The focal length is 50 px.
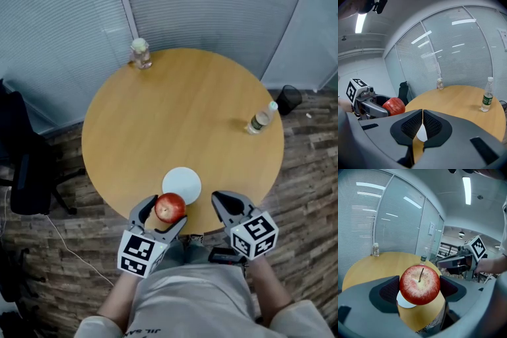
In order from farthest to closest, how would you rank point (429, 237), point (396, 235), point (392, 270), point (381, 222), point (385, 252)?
point (429, 237) → point (396, 235) → point (385, 252) → point (381, 222) → point (392, 270)

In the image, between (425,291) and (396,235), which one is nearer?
(425,291)

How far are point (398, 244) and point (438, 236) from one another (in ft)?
7.406

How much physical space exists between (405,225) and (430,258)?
6.946ft

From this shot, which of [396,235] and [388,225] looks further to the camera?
[396,235]

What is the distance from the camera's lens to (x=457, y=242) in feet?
14.562

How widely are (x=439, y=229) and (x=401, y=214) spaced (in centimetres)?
225.6

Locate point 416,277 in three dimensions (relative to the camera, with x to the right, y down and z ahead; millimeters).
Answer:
(-9, 35, 69)

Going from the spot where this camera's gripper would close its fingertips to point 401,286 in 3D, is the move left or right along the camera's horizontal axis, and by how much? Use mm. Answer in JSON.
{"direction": "left", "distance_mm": 33}

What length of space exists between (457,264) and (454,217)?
12.021 ft

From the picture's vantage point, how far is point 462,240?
423.1 cm

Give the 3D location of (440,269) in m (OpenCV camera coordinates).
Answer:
(0.718, 0.651, 1.882)

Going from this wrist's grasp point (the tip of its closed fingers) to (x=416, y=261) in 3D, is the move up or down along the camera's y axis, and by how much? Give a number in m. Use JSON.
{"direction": "down", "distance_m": 0.055}

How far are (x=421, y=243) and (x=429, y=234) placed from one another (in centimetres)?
51.8

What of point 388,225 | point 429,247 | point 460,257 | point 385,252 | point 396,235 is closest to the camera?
point 460,257

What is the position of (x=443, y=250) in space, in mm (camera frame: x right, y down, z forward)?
(1408, -205, 3166)

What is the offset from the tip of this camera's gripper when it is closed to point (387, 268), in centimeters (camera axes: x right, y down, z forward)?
(-32.8, 9.2, 29.2)

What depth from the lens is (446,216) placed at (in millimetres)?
2600

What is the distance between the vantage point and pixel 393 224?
76.4 cm

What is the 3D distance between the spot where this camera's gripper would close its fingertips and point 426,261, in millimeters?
609

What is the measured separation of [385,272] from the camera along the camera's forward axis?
349mm

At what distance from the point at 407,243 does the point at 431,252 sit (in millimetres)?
1604

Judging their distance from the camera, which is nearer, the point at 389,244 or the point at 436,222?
the point at 389,244

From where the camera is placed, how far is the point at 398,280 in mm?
68

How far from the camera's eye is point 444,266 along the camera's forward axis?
0.565 feet

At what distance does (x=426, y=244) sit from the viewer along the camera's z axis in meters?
1.890

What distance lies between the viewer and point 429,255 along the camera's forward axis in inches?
94.73
